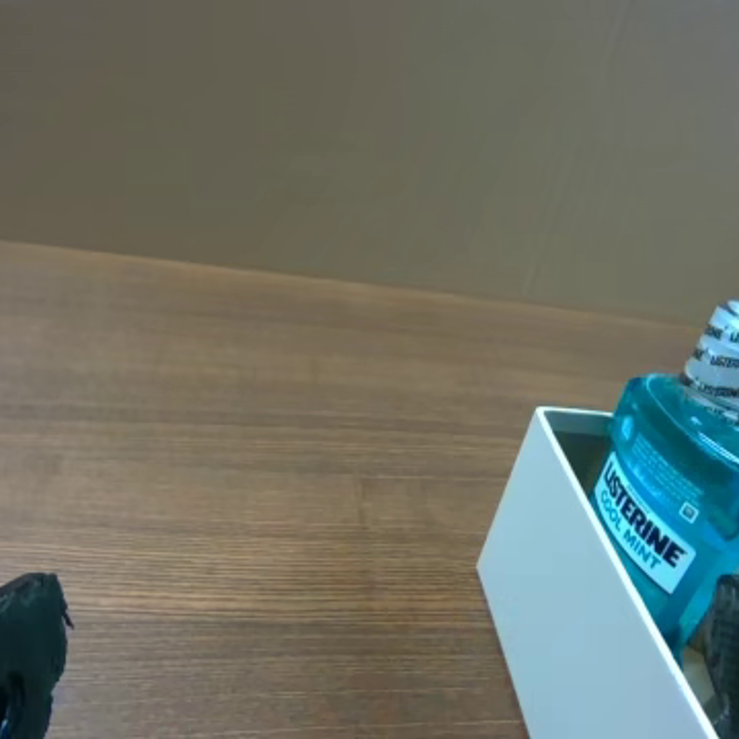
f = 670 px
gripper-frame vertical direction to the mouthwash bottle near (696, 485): Down
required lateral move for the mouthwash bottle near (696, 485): Right
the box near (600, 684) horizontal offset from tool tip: 7 cm to the right
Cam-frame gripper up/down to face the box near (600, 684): Down
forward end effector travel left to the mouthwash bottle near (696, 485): 12 cm
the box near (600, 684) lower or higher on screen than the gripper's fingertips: Lower
